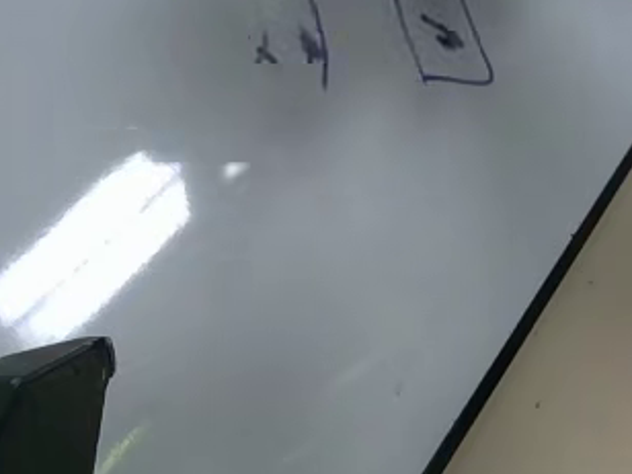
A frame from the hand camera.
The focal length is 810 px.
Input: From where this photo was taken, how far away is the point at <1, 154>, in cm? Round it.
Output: Approx. 19 cm.
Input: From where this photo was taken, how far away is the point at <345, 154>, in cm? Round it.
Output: Approx. 23 cm.
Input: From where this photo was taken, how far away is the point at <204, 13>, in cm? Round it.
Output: Approx. 23 cm.
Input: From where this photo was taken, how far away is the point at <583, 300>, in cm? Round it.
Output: Approx. 25 cm.
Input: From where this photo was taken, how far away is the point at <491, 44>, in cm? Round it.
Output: Approx. 27 cm.
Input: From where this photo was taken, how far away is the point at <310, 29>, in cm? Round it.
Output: Approx. 24 cm.
